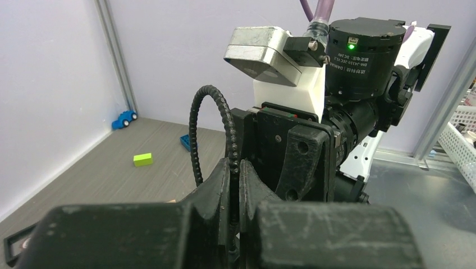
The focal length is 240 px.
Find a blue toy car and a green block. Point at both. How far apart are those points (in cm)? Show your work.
Blue toy car: at (123, 119), depth ~ 88.7 cm
Green block: at (143, 159), depth ~ 71.3 cm
Offset across the image ~ 19.3 cm
Depth offset = 88.7 - 71.3 = 17.4 cm
Total distance = sqrt(offset across the image**2 + depth offset**2) = sqrt(19.3**2 + 17.4**2) = 26.0 cm
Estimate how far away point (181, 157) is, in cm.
75.4
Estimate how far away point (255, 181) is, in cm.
10.4
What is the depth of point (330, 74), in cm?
21.0
